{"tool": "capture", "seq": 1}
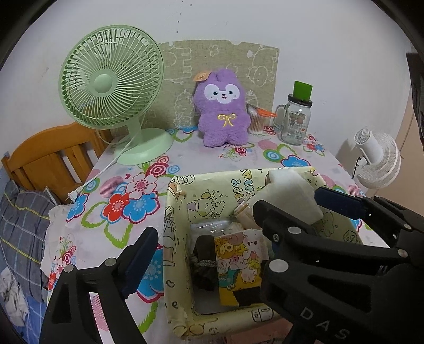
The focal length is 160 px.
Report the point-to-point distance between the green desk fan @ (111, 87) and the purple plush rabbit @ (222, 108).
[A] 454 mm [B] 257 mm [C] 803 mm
B
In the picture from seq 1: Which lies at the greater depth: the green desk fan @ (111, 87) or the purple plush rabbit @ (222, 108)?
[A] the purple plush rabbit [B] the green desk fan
A
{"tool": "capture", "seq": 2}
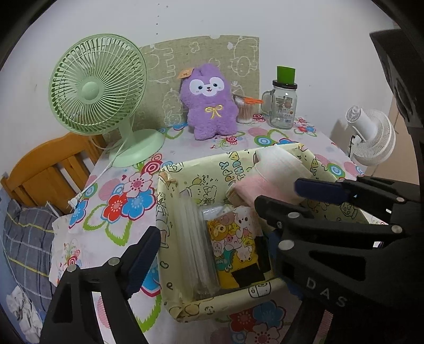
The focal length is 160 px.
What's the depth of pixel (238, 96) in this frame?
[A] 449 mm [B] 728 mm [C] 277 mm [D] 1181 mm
A
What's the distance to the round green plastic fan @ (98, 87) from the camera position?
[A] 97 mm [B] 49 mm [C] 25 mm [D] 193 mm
D
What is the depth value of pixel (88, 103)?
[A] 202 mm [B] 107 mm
A
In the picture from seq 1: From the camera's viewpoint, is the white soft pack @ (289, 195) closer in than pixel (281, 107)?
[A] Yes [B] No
A
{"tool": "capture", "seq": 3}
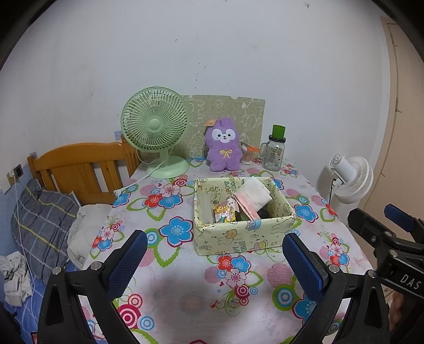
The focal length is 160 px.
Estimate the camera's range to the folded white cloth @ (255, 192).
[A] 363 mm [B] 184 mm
A
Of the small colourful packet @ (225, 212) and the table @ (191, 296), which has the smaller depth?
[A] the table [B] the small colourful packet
A
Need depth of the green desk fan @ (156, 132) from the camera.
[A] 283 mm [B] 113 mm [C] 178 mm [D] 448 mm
D
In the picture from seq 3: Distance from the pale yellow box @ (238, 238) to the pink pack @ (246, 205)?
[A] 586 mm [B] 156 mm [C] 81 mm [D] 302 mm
C
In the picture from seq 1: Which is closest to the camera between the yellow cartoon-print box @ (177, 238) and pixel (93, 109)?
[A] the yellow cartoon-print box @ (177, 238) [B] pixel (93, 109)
A
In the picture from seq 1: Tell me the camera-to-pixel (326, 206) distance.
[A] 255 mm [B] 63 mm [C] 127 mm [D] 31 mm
C
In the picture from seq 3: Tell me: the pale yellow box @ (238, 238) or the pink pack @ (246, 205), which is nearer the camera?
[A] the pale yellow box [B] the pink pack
A
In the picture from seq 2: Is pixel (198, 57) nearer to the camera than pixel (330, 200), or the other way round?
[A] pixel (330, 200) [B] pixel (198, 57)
A
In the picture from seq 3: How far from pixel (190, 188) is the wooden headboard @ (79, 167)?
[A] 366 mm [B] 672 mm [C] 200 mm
B
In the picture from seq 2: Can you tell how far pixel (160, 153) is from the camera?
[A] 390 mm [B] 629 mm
A
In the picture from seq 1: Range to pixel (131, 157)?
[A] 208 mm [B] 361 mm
B
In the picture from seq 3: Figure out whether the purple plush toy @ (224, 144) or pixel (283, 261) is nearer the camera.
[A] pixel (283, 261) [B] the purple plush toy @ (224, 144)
A
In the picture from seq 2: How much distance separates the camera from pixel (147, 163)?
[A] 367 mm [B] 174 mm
A
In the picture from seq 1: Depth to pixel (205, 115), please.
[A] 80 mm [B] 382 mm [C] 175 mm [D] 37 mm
B
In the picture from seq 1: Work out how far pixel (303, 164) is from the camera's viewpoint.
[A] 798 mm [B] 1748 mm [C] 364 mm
C
